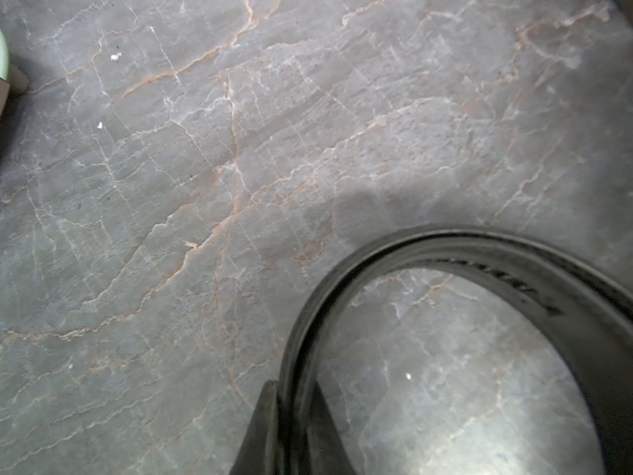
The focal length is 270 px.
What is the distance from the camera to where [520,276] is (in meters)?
0.107

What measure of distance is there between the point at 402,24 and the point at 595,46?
0.266 ft

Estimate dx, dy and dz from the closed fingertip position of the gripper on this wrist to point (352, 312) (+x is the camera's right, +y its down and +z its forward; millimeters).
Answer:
(24, -22, 18)

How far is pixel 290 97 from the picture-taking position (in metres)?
0.132

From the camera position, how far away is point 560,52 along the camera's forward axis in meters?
0.129

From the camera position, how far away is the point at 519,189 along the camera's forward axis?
0.389 feet

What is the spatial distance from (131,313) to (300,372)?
0.282 feet

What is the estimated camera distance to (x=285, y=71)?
0.443 feet

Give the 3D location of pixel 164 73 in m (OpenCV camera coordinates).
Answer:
(-0.084, -0.085, 0.140)

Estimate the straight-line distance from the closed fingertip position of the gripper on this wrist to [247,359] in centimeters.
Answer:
2.6

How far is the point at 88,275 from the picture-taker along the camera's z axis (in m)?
0.121

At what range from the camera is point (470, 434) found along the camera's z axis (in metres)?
0.103

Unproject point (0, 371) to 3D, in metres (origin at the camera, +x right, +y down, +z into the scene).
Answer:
(-0.155, 0.062, 0.114)

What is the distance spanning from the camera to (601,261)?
0.112 metres

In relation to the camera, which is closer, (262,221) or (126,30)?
(262,221)

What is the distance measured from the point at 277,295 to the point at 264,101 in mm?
90

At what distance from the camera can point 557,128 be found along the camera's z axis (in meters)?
0.122

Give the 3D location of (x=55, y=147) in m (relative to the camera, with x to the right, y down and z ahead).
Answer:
(-0.146, -0.047, 0.135)

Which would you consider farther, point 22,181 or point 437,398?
point 22,181

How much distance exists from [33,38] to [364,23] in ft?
0.659

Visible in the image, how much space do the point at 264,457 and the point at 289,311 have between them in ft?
0.186

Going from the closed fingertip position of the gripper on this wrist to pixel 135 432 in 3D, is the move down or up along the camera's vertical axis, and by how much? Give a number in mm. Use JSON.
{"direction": "down", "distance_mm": 28}

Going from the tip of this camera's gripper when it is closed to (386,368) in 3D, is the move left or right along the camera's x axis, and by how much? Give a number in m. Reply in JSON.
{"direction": "right", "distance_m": 0.037}

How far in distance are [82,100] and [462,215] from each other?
206 millimetres
